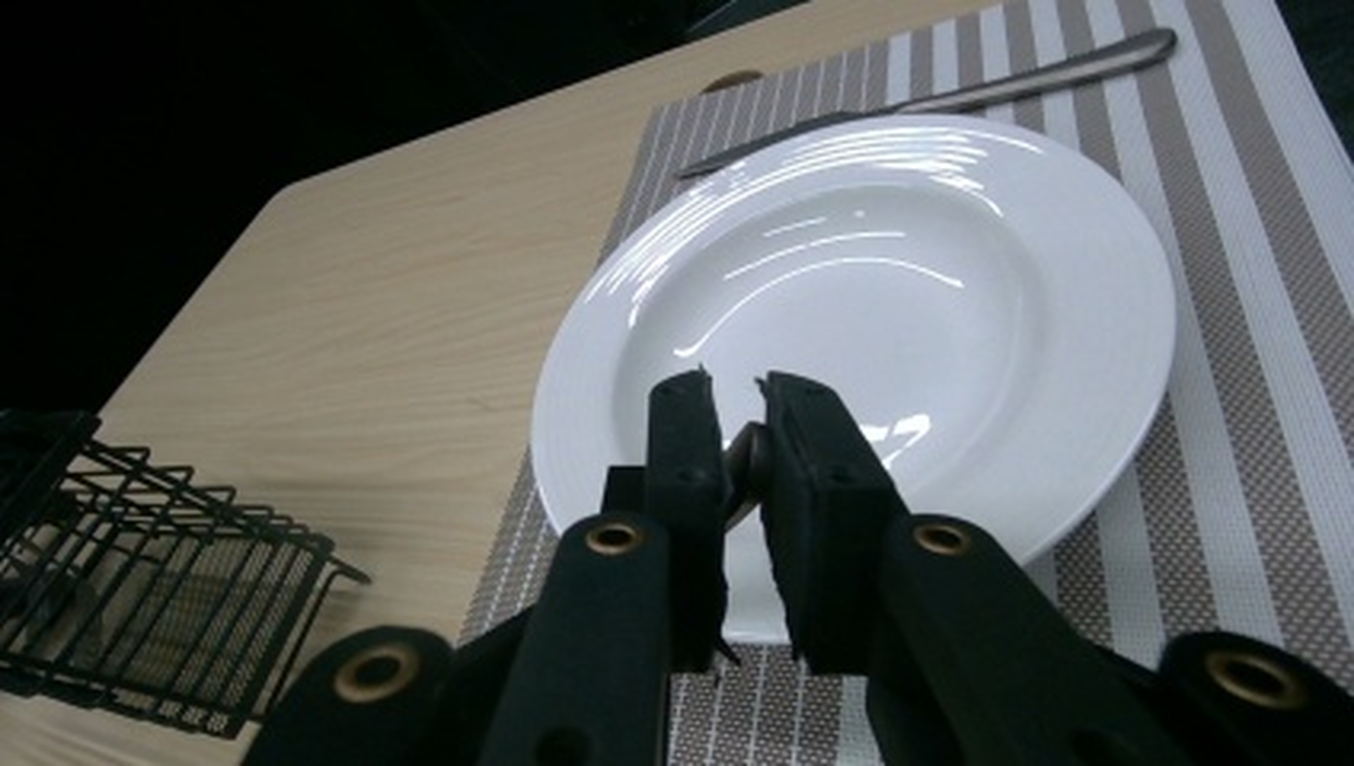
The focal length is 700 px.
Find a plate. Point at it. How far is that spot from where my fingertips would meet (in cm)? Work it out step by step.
Where the fingertips would meet: at (730, 423), depth ≈ 11.2 cm
Plate: at (914, 263), depth ≈ 26.6 cm
Ahead = object depth - fingertip depth = 26.6 - 11.2 = 15.4 cm
Right of the fingertips ≈ 8.3 cm
Down from the fingertips ≈ -5.2 cm
Total distance = √(ahead² + right² + down²) = √(15.4² + 8.3² + (-5.2)²) = 18.3 cm
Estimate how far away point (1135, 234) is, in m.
0.20
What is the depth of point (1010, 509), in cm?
17.6
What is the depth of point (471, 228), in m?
0.47
